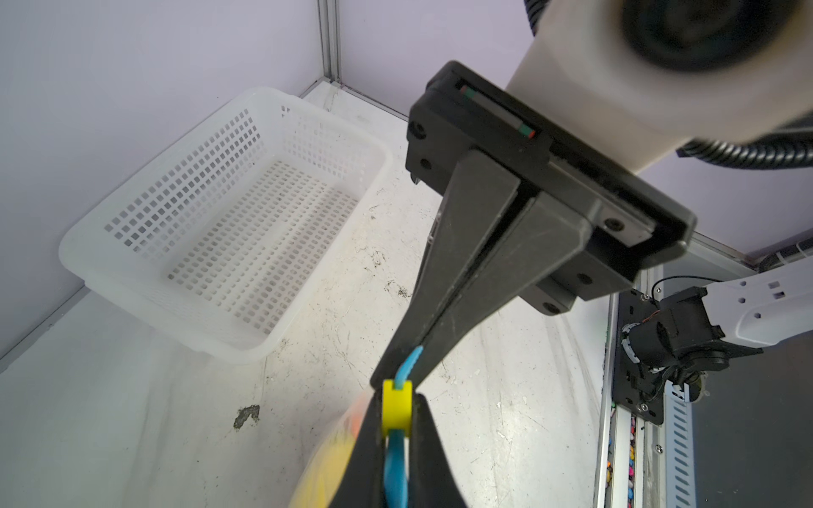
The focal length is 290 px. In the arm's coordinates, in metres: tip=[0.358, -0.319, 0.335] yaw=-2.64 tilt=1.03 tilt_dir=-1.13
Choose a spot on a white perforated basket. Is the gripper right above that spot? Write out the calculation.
White perforated basket: pixel (207, 246)
Spot straight below the gripper: (369, 436)
Gap right in the picture ≈ -0.256 m
Gap up in the picture ≈ 0.232 m
Picture right, in the arm's axes = (cos(yaw), sin(yaw)) = (cos(-2.64), sin(-2.64)) = (-0.877, -0.481)
Picture up, in the arm's axes = (-sin(yaw), cos(yaw)) = (0.481, -0.877)
Move = gap right · picture right + gap up · picture up = -0.256 · (-0.877, -0.481) + 0.232 · (0.481, -0.877) = (0.336, -0.080) m
New position = tip + move = (0.358, -0.319) + (0.336, -0.080) = (0.694, -0.399) m
Distance to move = √(0.336² + (-0.080)²) = 0.345 m
Lined up (within 0.02 m)? 0.345 ≥ 0.02, so no
